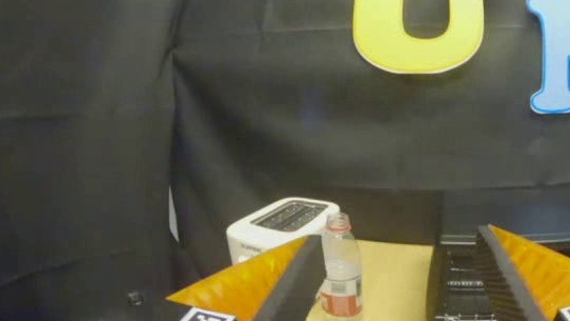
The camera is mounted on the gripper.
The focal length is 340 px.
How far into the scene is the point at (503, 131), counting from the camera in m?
0.619m
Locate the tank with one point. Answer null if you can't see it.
null
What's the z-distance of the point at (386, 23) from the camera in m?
0.683m
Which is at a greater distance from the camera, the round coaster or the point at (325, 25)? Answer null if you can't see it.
null
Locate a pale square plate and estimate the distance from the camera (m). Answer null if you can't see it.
null
